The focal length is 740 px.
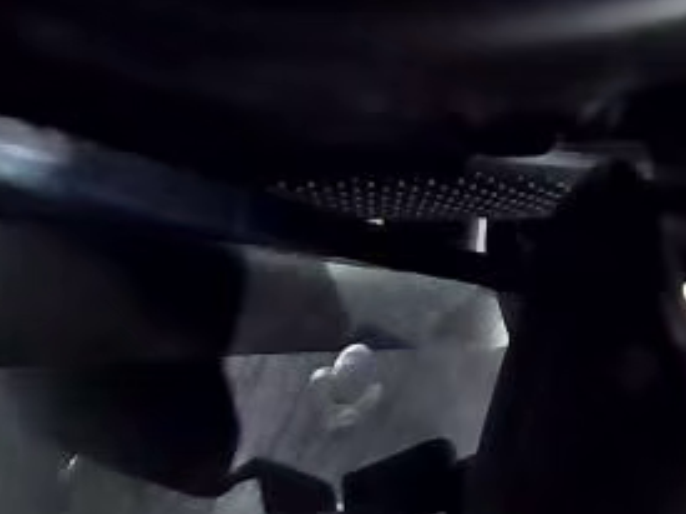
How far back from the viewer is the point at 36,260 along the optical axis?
0.225 ft

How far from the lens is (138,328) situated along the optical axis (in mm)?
76

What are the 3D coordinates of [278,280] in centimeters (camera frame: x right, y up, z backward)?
(-0.7, -0.3, -8.2)

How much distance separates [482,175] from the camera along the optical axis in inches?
2.77

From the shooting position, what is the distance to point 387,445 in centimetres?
10.3

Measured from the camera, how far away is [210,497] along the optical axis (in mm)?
91

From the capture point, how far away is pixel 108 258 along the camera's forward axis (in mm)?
72

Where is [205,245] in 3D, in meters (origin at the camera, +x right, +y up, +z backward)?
(-0.014, 0.001, -0.075)

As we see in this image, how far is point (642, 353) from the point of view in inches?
1.96

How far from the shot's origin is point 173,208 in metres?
0.07

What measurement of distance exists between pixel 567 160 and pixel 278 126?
0.03 metres

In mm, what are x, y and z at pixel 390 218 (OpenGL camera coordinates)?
(5, 4, -83)

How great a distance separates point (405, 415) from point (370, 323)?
1.8cm

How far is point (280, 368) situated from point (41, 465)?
0.092 ft

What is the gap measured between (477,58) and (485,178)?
20 mm

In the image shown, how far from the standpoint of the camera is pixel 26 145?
63 mm
